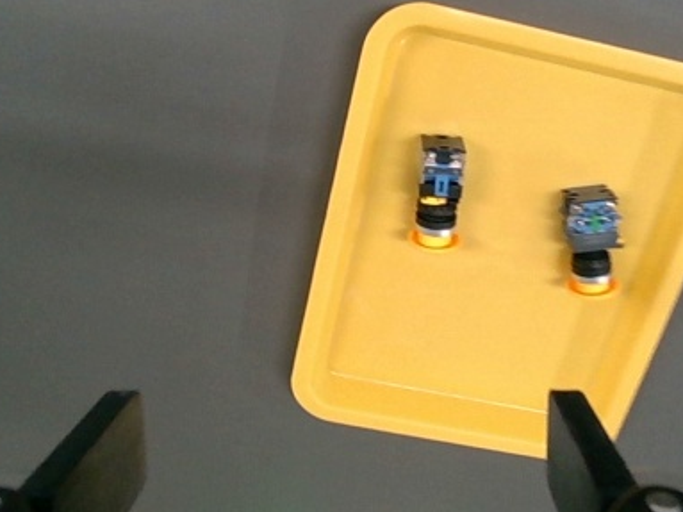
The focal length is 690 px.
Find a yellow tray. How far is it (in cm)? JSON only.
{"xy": [437, 346], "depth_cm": 55.6}
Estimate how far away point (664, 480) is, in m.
0.607
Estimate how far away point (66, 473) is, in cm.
11.6
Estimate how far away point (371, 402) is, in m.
0.560
